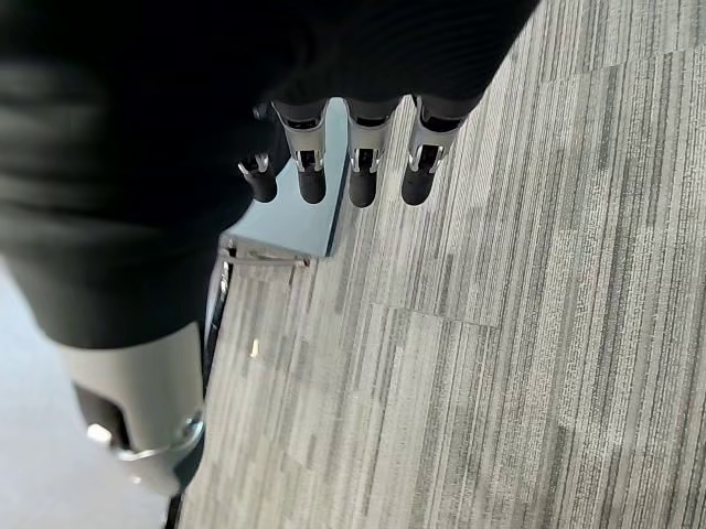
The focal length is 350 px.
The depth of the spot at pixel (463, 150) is 75.2 centimeters.
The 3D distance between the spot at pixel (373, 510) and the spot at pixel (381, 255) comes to 56.5 centimeters.
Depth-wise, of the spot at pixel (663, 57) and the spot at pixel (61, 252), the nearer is the spot at pixel (61, 252).
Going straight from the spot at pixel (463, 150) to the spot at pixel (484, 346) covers 41.5 centimeters.
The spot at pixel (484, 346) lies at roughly 64.9 centimeters from the camera.
